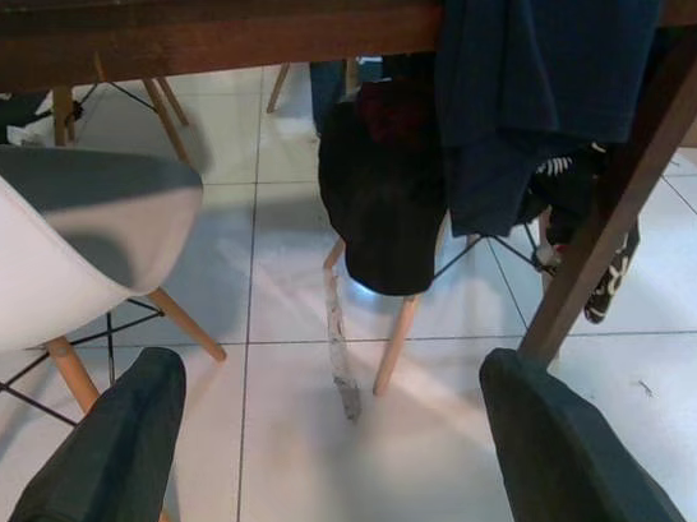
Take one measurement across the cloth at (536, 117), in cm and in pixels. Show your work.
Physical size ~ 14.4 cm
Edges: (439, 117), (632, 117)
Size in the image = 632 - 439 = 193 px
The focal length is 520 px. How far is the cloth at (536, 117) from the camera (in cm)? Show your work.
Distance = focal length * physical size / size in the image = 520 * 14.4 / 193 = 38.8 cm
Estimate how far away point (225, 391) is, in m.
0.910
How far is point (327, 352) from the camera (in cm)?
96.4
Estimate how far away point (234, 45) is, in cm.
37.0
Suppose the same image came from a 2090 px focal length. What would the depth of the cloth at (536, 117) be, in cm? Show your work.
Distance = focal length * physical size / size in the image = 2090 * 14.4 / 193 = 155.9 cm
